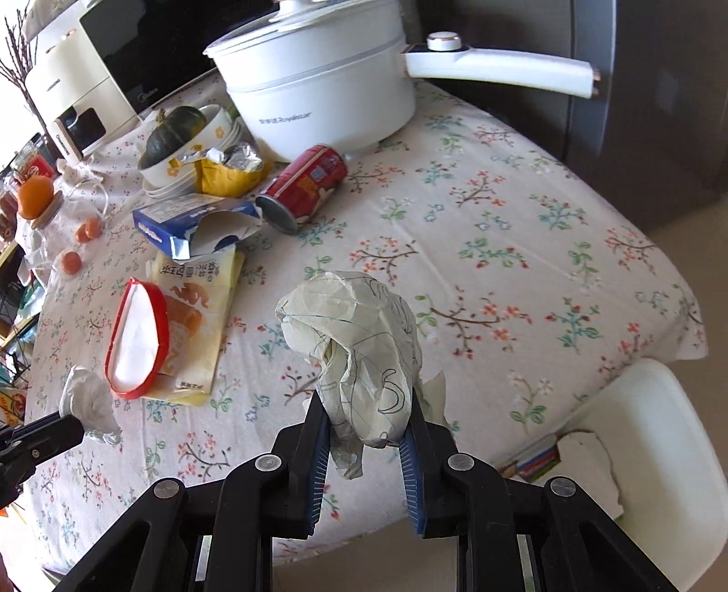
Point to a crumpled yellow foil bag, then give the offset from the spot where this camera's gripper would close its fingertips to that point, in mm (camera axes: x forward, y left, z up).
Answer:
[228,173], offset (193, 160, 191)

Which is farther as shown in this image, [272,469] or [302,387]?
[302,387]

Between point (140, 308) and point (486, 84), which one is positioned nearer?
point (140, 308)

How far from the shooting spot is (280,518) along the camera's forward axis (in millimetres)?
62

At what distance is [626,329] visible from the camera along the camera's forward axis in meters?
0.164

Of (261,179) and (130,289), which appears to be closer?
(130,289)

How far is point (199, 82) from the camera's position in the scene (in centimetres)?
39.9

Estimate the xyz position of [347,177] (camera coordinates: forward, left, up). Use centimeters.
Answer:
(30.9, 1.6, 13.3)

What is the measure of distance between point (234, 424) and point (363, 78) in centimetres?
34.8

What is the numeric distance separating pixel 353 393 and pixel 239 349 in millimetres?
167

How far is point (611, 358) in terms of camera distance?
0.523 feet

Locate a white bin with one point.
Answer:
(646, 456)

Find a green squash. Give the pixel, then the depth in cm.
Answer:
(175, 132), 33.1 cm

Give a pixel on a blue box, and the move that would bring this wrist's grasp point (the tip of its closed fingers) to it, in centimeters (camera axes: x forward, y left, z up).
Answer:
(196, 223), offset (10.9, 14.6, 10.7)

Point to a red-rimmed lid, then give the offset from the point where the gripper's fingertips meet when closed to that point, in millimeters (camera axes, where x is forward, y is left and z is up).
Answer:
[137,337], offset (114, 218, 5)

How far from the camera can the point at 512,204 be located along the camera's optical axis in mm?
239

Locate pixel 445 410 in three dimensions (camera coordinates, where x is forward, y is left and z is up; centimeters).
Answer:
(17.7, -5.0, -6.4)

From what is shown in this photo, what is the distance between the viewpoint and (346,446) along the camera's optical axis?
0.104m

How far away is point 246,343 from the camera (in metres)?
0.238

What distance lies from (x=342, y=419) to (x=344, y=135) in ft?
1.038

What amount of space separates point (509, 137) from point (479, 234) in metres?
0.152

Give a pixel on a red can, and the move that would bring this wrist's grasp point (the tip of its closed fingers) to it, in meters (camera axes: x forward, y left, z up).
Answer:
[303, 187], offset (0.137, 0.055, 0.143)

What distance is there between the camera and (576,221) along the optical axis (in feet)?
0.706
